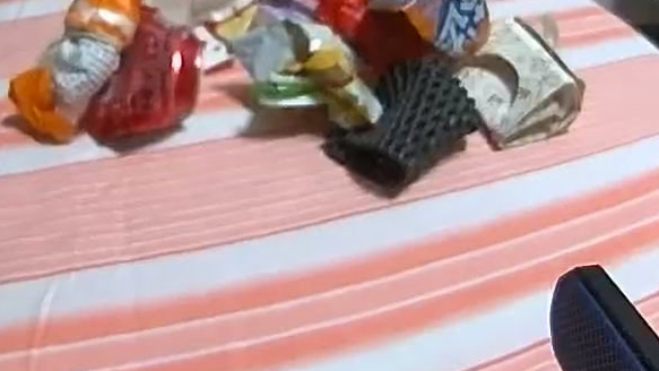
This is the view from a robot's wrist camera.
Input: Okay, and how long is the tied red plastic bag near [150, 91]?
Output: about 2.9 inches
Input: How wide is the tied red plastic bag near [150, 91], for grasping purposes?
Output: about 2.0 inches
